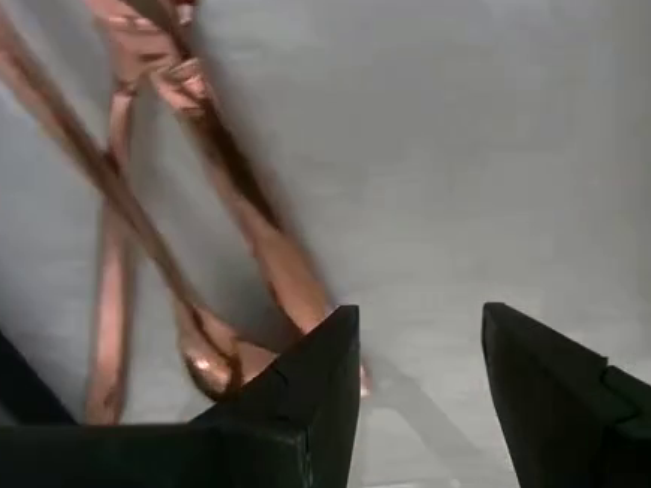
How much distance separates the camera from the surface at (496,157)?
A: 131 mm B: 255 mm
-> A: 131 mm
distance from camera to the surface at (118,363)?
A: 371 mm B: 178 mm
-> B: 178 mm
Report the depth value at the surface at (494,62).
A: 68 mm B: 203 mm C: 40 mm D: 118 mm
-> D: 118 mm
